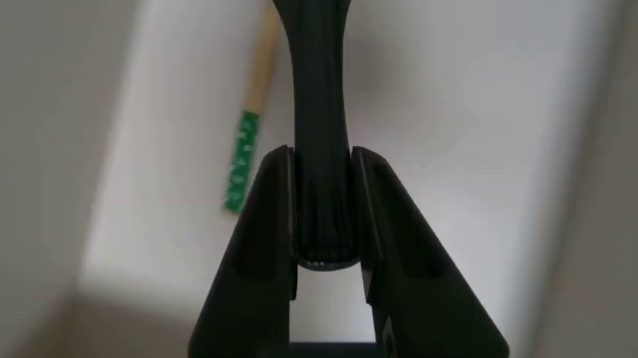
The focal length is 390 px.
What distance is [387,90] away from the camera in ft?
0.940

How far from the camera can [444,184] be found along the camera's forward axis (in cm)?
29.4

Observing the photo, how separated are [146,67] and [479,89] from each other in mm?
241

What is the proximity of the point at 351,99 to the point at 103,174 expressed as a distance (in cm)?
19.8

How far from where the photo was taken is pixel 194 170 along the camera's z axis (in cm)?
29.2

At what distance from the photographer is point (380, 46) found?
0.920 feet

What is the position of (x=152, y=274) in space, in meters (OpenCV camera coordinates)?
(-0.126, 0.073, 0.292)

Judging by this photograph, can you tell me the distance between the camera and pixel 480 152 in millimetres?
291

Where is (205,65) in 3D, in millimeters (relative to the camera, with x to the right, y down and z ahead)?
(-82, -83, 277)

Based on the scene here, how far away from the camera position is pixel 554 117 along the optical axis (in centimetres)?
28.2

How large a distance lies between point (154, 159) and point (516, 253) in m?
0.279

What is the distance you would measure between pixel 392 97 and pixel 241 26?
0.120 metres

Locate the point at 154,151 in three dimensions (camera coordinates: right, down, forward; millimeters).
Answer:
(-125, -21, 289)

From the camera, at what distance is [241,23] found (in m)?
0.272

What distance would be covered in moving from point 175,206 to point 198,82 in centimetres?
9.5

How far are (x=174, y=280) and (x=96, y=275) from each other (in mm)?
72

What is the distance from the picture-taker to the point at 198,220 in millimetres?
294

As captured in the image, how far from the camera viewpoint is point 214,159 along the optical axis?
11.47 inches
